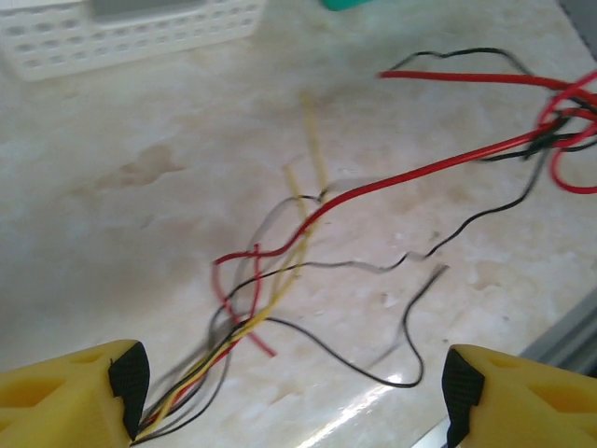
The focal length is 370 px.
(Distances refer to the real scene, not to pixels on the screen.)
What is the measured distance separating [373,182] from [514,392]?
27.2cm

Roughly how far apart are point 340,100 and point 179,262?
0.679 ft

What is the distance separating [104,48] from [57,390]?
25.9 centimetres

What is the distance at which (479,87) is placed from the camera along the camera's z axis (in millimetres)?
406

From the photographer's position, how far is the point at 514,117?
41.1cm

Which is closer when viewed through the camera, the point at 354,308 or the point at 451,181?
the point at 354,308

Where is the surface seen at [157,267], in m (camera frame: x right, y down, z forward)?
(-0.094, 0.028, 0.254)

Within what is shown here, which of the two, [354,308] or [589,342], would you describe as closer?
[354,308]

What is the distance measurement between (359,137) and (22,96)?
0.869 ft

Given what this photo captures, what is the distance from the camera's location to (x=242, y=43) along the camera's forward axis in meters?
0.325

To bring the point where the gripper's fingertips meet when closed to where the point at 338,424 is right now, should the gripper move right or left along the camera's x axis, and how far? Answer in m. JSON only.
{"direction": "right", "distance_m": 0.032}

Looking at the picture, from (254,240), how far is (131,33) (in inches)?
6.64

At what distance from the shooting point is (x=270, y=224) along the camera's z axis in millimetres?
288

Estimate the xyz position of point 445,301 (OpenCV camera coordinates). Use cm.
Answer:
(13.3, 6.5, 31.7)

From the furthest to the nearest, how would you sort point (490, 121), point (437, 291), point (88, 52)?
point (490, 121), point (437, 291), point (88, 52)

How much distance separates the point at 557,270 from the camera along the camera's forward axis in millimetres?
368

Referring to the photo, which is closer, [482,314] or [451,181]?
[482,314]

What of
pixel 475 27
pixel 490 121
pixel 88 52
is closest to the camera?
pixel 88 52

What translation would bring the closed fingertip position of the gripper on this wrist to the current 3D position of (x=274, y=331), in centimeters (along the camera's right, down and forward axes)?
(-1.4, 4.2, 17.3)

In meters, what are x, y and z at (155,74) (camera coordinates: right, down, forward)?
(-0.110, -0.122, 0.292)

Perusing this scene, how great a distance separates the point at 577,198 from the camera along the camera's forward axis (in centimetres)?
40.7

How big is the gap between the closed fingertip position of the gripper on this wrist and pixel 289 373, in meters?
0.183

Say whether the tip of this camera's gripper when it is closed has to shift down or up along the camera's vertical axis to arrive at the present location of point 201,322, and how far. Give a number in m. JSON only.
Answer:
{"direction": "down", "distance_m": 0.032}

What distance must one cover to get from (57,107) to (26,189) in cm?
6.5

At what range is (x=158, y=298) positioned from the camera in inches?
9.81

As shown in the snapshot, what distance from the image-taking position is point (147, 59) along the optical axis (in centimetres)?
29.3

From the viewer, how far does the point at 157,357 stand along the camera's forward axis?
9.42 inches
